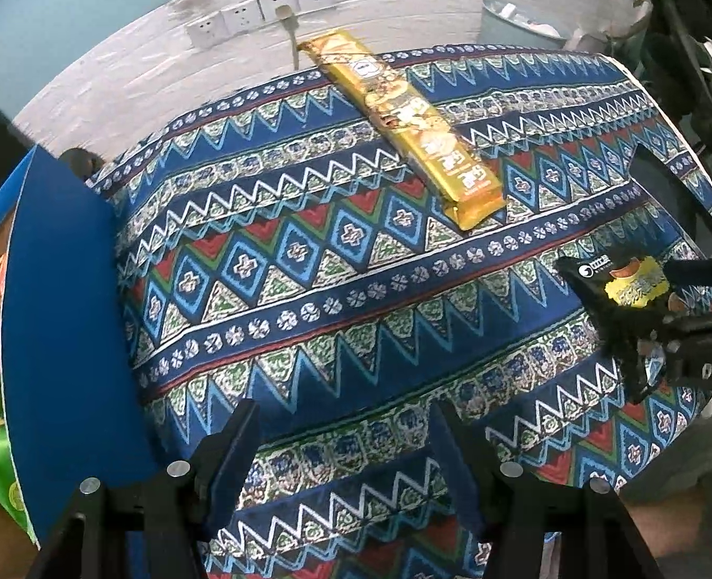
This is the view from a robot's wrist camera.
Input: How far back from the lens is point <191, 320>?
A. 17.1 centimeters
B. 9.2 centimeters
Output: A.
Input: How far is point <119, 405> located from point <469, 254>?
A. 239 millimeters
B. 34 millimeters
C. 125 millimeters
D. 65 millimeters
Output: A.
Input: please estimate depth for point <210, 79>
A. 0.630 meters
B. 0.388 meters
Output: A.
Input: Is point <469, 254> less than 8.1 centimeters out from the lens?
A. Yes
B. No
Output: B.
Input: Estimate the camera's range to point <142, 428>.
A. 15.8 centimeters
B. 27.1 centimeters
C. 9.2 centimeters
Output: A.
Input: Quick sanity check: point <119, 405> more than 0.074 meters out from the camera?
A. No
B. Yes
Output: B.
